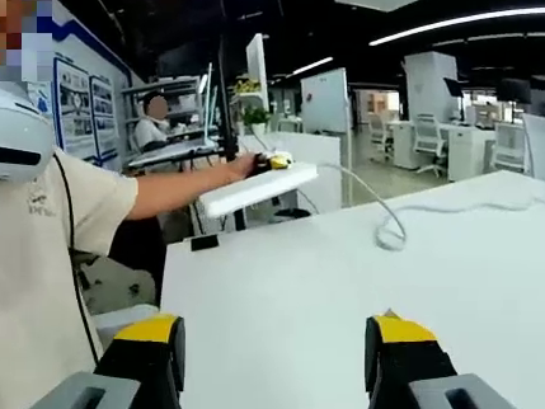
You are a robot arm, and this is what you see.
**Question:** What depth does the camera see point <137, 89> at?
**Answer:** Roughly 4.038 m.

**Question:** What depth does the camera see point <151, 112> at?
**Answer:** Roughly 2.068 m.

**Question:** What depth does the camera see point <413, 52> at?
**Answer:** Roughly 4.866 m.

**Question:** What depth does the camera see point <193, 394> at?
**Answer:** Roughly 0.179 m.

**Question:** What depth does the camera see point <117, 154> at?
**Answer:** Roughly 3.518 m.

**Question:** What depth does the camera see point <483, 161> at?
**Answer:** Roughly 2.714 m.

